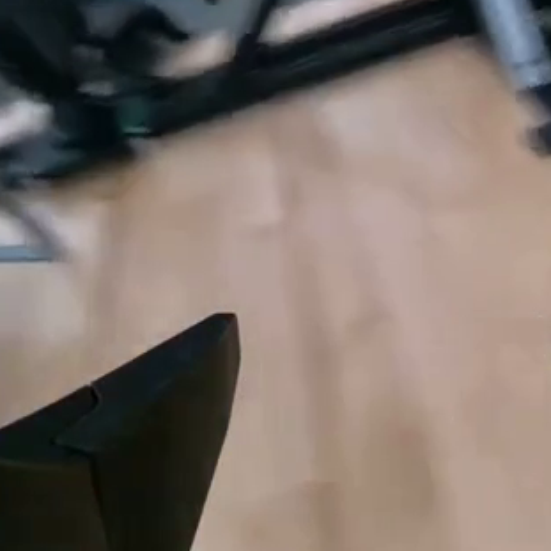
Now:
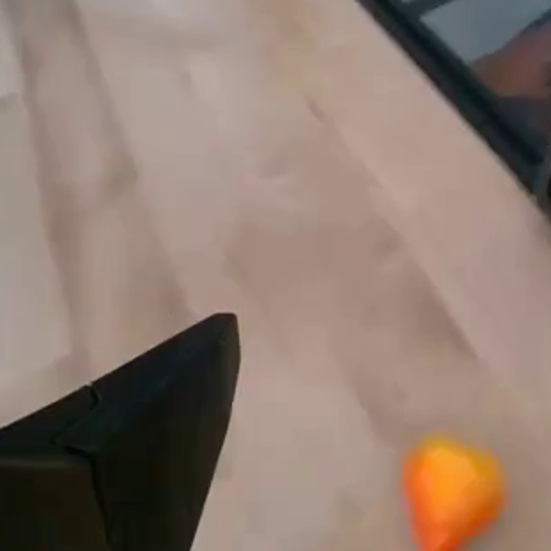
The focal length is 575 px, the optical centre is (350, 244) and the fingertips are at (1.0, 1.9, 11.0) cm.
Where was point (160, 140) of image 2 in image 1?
[406, 291]
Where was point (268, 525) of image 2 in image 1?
out of view
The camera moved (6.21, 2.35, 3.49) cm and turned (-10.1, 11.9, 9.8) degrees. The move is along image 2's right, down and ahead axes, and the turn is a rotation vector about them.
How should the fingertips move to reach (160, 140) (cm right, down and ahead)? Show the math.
In image 1: (406, 291)
Lens distortion: small
Without the rotation = (406, 291) rotated by (10.1, -11.9, -9.8) degrees = (285, 190)
Disparity in x = 285 − 160 = 125 px
Pixels from centre = 285 − 350 = -65 px
Depth = (focal length × move right − pixels from centre × move ahead) / disparity = (575 × 6.21 − (-65) × 3.49) / 125 = (3570.75 − (-226.85)) / 125 = 3797.6 / 125 = 30.4 cm
Right of the camera = (x − centre x) × depth / focal length = (160 − 350) × 30.4 / 575 = -10.0 cm
Down from the camera = (y − centre y) × depth / focal length = (140 − 244) × 30.4 / 575 = -5.5 cm
Offset = (right, down, depth) − fingertips = (-10.0, -5.5, 30.4) − (1.0, 1.9, 11.0) = (-11.0, -7.4, 19.4) cm
Between the fingers? no
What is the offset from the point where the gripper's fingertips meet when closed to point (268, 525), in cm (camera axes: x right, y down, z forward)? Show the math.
In image 1: out of view, so can't triangulate
Depth ≈ 19.7 cm
Right of the camera = (x − centre x) × depth / focal length = (268 − 350) × 19.7 / 575 = -2.8 cm
Down from the camera = (y − centre y) × depth / focal length = (525 − 244) × 19.7 / 575 = 9.6 cm
Offset = (right, down, depth) − fingertips = (-2.8, 9.6, 19.7) − (1.0, 1.9, 11.0) = (-3.8, 7.7, 8.7) cm
Between the fingers? no
